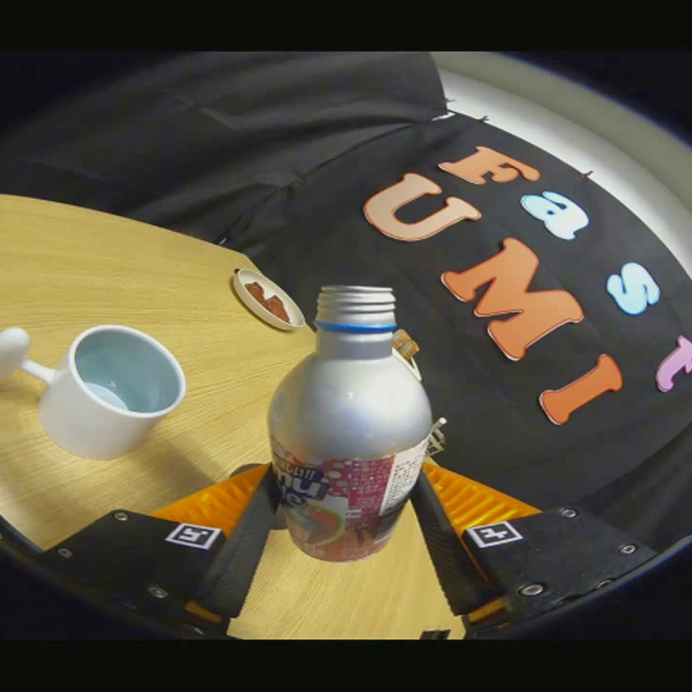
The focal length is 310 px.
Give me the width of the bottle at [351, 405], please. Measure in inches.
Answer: Around 2.2 in, I'd say.
